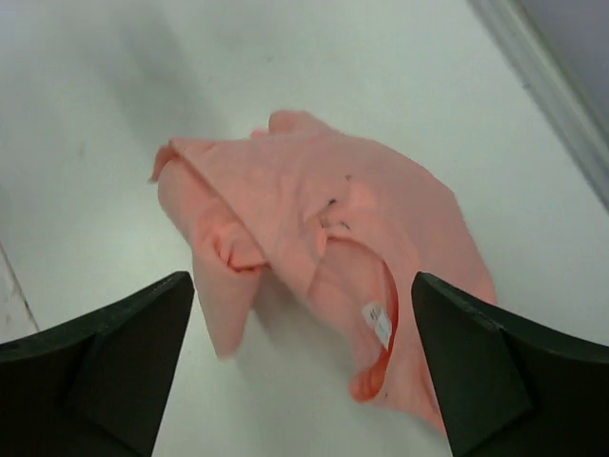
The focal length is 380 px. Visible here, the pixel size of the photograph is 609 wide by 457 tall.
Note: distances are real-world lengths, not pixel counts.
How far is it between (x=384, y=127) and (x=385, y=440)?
15.04 inches

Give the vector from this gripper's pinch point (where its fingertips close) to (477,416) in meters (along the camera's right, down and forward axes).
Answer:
(0.044, 0.027, -0.056)

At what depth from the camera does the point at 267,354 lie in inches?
17.60

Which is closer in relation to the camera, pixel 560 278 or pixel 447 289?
pixel 447 289

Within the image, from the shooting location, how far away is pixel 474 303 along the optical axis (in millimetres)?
105

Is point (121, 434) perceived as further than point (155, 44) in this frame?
No

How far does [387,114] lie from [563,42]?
0.780 feet

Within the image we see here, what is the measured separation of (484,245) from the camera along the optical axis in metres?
0.467

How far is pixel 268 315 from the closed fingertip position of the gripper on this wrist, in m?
0.318

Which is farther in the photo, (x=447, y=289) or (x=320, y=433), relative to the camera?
(x=320, y=433)

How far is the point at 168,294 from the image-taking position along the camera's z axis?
0.124 m

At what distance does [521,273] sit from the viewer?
1.522 feet

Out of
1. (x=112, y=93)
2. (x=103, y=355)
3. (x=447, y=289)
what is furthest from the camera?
(x=112, y=93)

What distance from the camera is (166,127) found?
1.585 ft

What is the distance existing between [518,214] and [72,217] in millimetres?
563

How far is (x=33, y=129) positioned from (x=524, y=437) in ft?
1.939

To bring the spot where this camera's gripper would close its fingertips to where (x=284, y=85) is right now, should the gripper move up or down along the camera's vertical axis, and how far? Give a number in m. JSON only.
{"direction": "up", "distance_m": 0.207}

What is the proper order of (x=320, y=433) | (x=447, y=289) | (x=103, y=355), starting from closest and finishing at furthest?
1. (x=103, y=355)
2. (x=447, y=289)
3. (x=320, y=433)

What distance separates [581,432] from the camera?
61 millimetres

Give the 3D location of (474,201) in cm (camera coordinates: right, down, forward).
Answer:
(22.0, -3.3, 47.5)

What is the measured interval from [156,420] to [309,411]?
1.193ft

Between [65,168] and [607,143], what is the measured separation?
70.2 cm

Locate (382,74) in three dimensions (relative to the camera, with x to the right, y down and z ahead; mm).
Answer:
(107, -201, 494)

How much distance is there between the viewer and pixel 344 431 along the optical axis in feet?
1.429

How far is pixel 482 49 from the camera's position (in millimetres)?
501

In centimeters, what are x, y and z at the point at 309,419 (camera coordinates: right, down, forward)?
(1.0, 22.6, 43.7)

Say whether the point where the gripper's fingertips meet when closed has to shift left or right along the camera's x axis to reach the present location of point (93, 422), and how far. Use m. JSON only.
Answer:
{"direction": "left", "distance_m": 0.046}
